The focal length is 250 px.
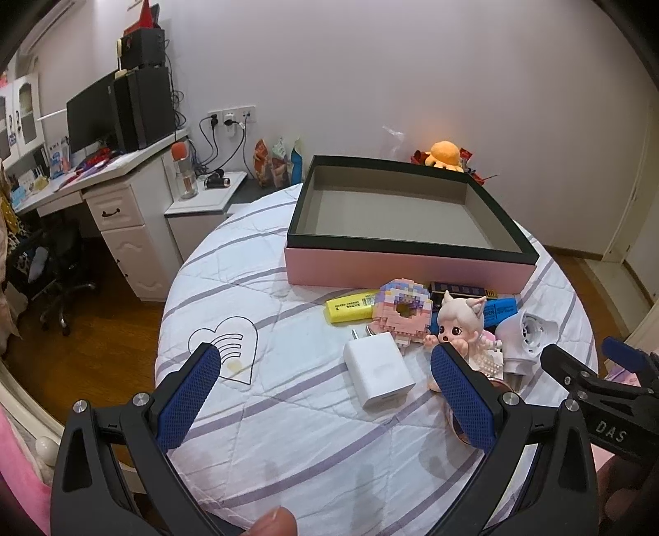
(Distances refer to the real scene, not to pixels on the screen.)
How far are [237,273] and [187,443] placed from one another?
180mm

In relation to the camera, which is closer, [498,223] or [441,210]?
[498,223]

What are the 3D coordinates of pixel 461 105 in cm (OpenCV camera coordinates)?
(68.6, -82.3, 92.6)

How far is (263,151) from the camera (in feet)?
3.526

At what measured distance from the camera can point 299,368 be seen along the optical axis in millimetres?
189

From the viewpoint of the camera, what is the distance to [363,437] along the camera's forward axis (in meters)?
0.149

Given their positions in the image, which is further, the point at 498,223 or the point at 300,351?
the point at 498,223

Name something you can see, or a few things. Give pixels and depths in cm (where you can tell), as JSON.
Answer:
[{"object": "white charger", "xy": [379, 375], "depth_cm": 16.7}, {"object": "pink box", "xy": [408, 268], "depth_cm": 23.6}, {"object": "yellow highlighter", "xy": [350, 307], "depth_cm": 22.5}, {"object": "pink brick model", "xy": [406, 316], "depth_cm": 20.6}, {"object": "monitor", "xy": [93, 120]}]

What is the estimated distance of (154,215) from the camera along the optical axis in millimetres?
874

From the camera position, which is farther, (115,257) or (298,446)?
(115,257)

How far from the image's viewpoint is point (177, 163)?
0.888 m

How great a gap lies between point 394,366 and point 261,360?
4.12 inches

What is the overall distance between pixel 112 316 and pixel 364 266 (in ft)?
4.909

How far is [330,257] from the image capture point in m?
0.235

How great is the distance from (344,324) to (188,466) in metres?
0.179

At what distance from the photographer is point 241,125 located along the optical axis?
1036 millimetres

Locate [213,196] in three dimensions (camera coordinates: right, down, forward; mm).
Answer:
(-489, -331, 1016)

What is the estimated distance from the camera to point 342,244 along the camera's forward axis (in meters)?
0.225
